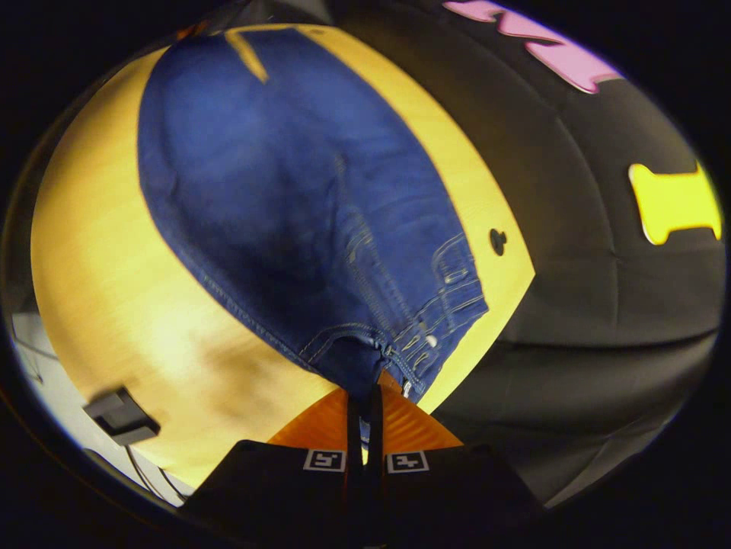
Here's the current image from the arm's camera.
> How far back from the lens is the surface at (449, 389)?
28.1 cm.
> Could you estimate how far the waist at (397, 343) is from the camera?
22.9 cm.
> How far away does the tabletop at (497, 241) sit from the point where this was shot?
37.0 cm.
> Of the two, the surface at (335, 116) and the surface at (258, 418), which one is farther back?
The surface at (335, 116).
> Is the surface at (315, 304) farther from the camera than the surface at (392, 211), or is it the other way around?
The surface at (392, 211).
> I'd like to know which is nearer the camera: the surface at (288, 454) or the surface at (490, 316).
The surface at (288, 454).
